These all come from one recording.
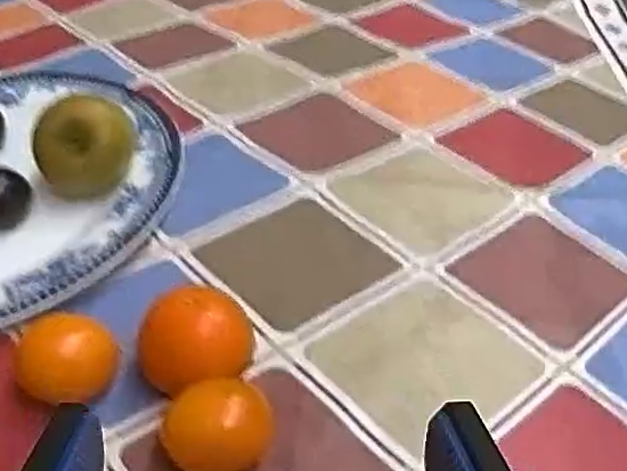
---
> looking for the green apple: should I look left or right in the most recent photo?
Left
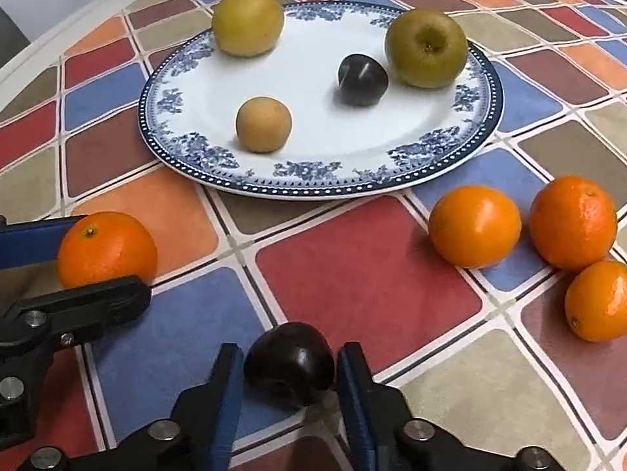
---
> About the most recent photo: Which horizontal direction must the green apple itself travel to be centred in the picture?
Left
